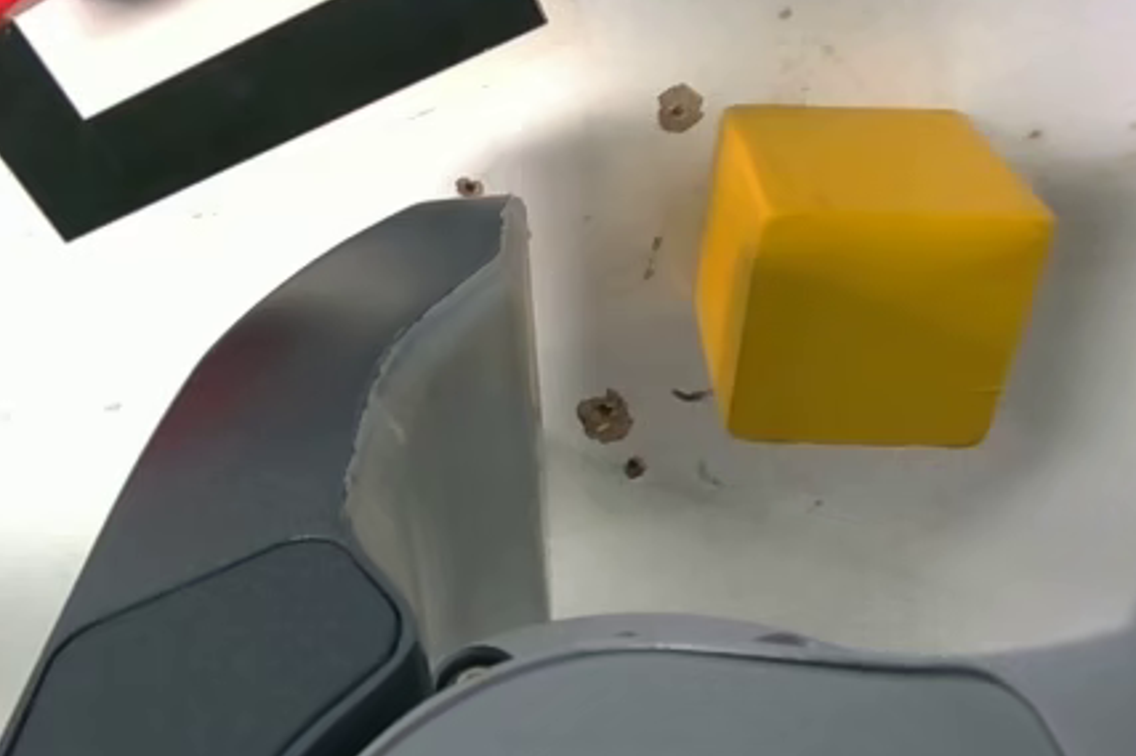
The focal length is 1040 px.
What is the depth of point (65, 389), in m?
0.208
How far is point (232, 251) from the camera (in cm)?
19.0
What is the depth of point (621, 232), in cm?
18.6
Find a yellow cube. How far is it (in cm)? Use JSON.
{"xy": [873, 259], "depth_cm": 13.7}
